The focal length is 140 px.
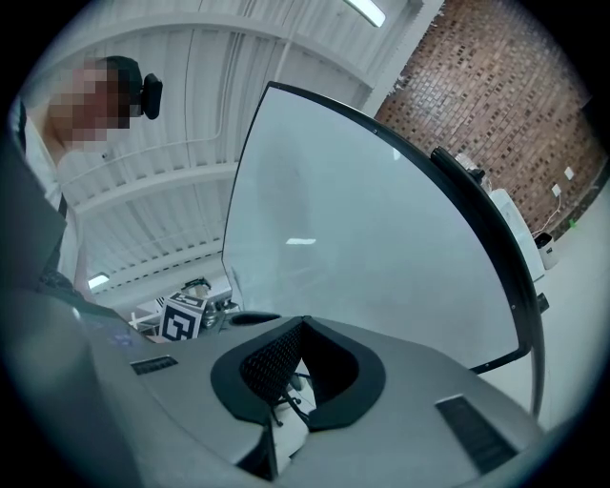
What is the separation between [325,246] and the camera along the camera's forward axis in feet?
1.044

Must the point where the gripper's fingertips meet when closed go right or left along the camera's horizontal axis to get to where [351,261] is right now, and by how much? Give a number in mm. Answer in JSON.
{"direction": "right", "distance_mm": 103}

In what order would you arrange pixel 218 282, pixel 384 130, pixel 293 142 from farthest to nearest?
1. pixel 218 282
2. pixel 293 142
3. pixel 384 130

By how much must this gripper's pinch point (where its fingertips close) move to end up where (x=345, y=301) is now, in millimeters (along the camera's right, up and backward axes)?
(101, -77, -191)

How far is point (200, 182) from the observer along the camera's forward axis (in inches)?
61.01

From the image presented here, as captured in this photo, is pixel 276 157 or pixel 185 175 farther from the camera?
pixel 185 175

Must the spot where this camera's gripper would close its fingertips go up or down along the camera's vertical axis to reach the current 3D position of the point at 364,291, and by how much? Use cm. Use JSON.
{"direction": "down", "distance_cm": 4.2}

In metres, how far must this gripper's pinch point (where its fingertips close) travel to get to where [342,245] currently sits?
0.204

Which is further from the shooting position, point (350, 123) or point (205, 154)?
point (205, 154)

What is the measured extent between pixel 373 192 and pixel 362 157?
0.065m

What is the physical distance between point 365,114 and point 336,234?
0.235m

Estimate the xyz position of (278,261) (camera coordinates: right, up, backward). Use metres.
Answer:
(-0.080, -0.063, -0.473)

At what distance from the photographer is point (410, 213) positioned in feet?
0.602

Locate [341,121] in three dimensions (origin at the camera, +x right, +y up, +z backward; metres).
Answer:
(0.076, 0.239, -0.228)

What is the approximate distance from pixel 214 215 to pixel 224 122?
1.580m

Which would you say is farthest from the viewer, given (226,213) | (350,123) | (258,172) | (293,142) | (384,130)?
(226,213)

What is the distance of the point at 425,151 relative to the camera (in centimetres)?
14.7

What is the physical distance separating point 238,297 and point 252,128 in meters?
1.011

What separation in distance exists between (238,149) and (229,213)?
4.740ft

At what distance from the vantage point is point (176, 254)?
242.0 cm

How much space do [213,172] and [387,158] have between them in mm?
2016

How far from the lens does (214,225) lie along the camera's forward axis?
2535 millimetres

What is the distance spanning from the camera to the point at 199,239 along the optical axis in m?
2.581

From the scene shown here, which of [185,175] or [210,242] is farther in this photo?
[210,242]

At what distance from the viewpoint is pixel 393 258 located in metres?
0.214

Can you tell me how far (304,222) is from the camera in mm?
356

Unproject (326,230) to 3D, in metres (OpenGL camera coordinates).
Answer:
(0.051, 0.028, -0.309)
